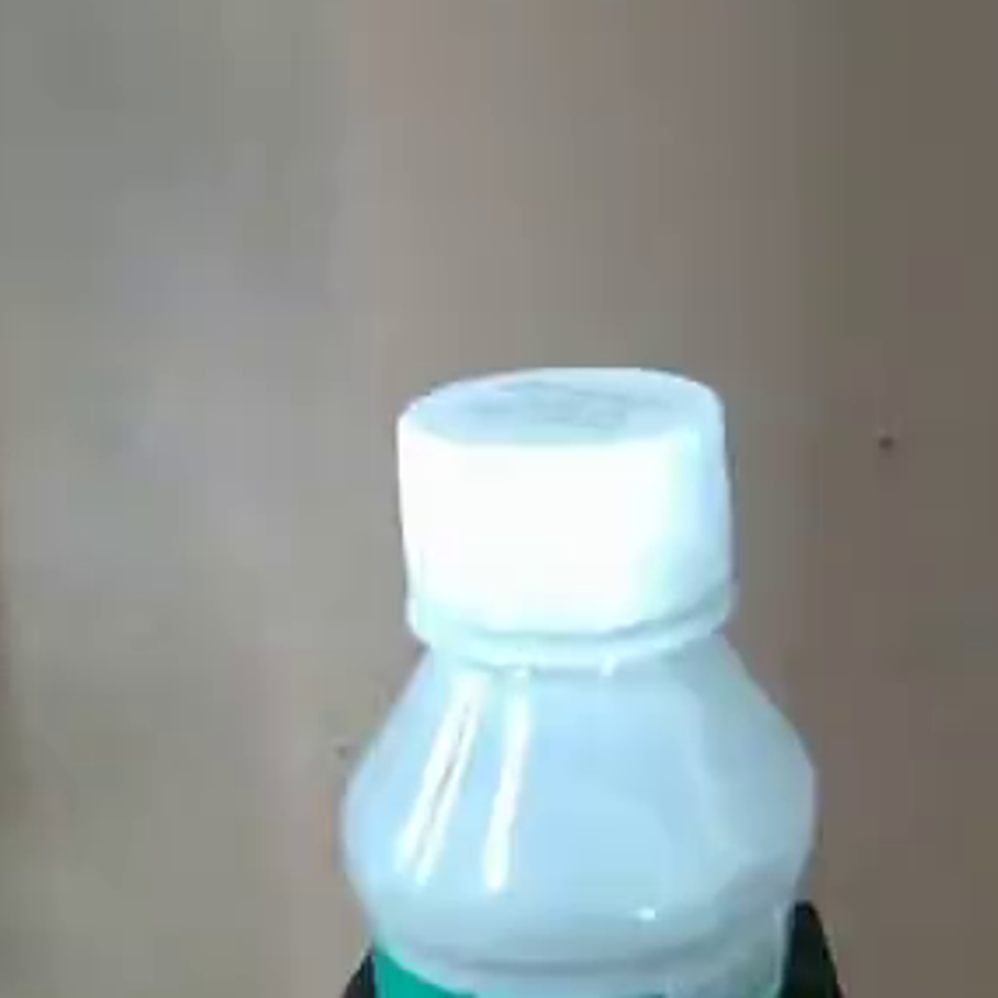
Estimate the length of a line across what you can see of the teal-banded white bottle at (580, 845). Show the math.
Actual span: about 4.0 cm
Edge pixels: (344, 845), (807, 845)
Apparent span = 807 - 344 = 463 px
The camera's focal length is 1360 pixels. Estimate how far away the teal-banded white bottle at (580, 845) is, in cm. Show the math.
Depth = focal length * actual span / apparent span = 1360 * 4.0 / 463 = 11.7 cm
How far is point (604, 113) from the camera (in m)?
0.29
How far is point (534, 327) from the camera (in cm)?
30.7
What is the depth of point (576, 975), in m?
0.11
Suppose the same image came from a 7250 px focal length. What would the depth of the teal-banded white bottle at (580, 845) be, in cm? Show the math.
Depth = focal length * actual span / apparent span = 7250 * 4.0 / 463 = 62.6 cm
